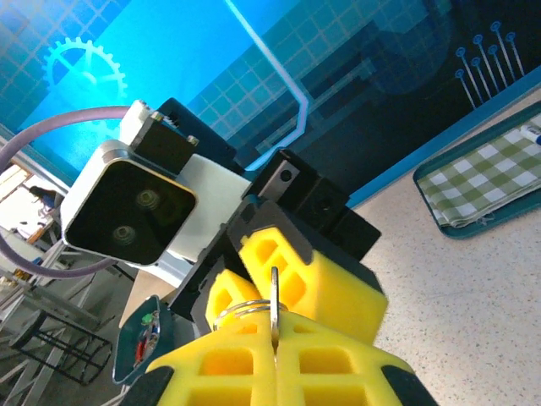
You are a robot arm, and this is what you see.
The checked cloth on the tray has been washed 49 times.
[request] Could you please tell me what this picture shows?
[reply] Yellow gripper fingers hold a small metal item with rings above a speckled tabletop, with a blue decorated wall behind.
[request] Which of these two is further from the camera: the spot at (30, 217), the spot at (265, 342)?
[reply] The more distant is the spot at (30, 217).
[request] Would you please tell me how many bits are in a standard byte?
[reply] Eight bits
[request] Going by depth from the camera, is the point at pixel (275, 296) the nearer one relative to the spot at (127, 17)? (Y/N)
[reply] Y
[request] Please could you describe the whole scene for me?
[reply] The view is tilted, with yellow gripper fingers in the foreground and another camera-like device with a dark front panel beside them. A speckled tabletop holds a tray with a green and white checked cloth, and another tray of small colorful items is at the left. Behind them is a blue panel with gear and circuit-like designs, and a stool stands in the room at the left.
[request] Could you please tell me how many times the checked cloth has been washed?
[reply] The checked cloth has been washed 49 times.
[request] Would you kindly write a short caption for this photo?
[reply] A yellow-fingered gripper holds a metal item by a speckled table.
